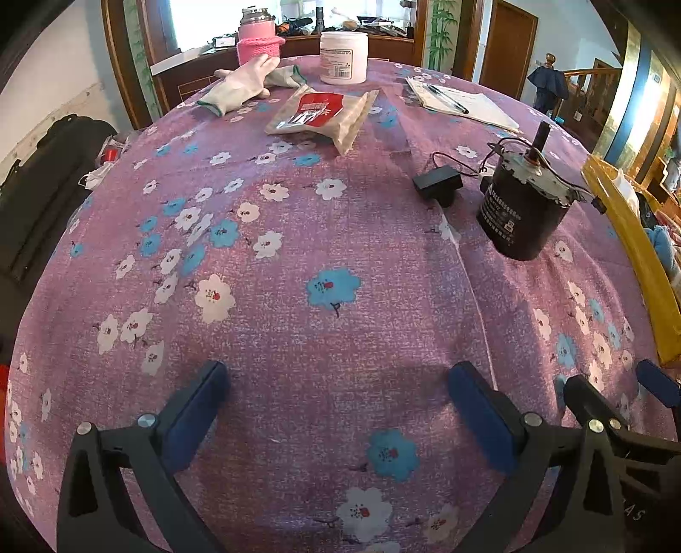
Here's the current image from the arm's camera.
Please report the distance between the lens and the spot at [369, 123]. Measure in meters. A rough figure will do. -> Looks like 0.25 meters.
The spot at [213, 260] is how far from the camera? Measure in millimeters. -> I'd say 145 millimeters.
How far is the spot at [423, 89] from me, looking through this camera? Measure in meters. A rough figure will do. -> That's 0.36 meters.
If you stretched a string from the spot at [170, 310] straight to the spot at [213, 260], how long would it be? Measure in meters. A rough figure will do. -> That's roughly 0.04 meters.
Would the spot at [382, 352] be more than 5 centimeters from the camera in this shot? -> Yes.
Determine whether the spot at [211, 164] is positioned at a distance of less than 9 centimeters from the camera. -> No.
